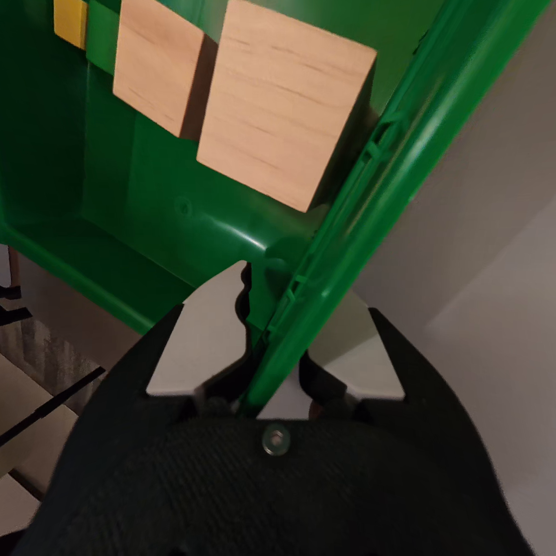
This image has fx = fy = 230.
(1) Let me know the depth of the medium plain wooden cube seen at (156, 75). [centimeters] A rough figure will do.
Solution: 10 centimeters.
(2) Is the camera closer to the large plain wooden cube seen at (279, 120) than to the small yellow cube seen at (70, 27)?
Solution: Yes.
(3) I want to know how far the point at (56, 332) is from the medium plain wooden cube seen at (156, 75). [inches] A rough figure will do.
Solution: 13 inches.
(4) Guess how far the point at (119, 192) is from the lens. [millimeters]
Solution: 178 millimeters.
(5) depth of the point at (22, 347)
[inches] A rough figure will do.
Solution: 78 inches.
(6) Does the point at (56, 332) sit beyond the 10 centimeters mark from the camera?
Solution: Yes.
